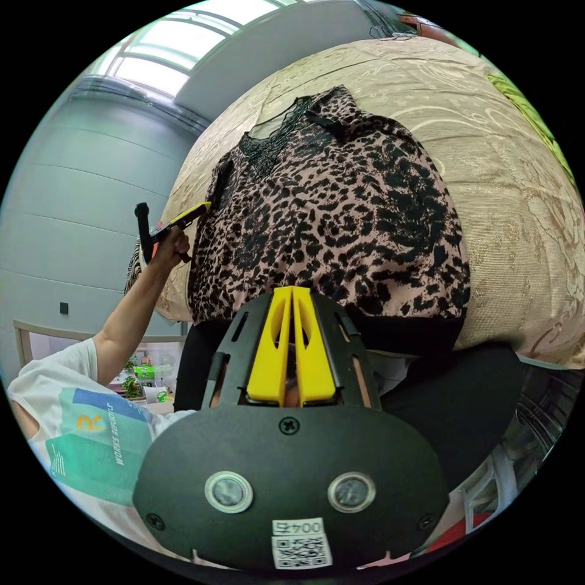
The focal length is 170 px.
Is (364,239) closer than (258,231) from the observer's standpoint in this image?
Yes

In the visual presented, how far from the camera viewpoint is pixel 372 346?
243mm

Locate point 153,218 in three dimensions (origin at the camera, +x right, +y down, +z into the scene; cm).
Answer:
(-173.4, -96.7, 152.9)

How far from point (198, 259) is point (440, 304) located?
25.70 inches

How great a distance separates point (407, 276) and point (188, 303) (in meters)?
0.658

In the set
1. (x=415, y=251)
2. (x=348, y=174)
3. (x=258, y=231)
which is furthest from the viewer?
(x=258, y=231)

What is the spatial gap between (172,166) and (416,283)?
289.0 cm

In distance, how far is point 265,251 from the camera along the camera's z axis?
358 millimetres

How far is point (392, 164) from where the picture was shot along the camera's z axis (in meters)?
0.218

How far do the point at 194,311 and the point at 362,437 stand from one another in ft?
2.007

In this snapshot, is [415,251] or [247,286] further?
[247,286]

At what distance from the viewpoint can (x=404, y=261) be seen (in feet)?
0.635

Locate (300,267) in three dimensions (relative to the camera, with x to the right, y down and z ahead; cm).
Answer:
(1.1, -5.0, 28.6)

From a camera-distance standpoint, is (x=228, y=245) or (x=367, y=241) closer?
(x=367, y=241)

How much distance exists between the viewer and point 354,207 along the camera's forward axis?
26.0cm

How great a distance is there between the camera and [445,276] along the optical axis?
6.10 inches

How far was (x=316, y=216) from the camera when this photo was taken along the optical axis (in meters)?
0.287

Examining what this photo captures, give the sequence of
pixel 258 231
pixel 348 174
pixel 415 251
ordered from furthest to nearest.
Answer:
pixel 258 231 > pixel 348 174 > pixel 415 251

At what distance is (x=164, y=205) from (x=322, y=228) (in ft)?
7.849

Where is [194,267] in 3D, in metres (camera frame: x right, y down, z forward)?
(-0.358, -0.107, 0.544)

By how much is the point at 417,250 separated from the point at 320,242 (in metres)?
0.158

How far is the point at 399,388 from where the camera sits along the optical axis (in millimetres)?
271

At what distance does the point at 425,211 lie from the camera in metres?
0.177
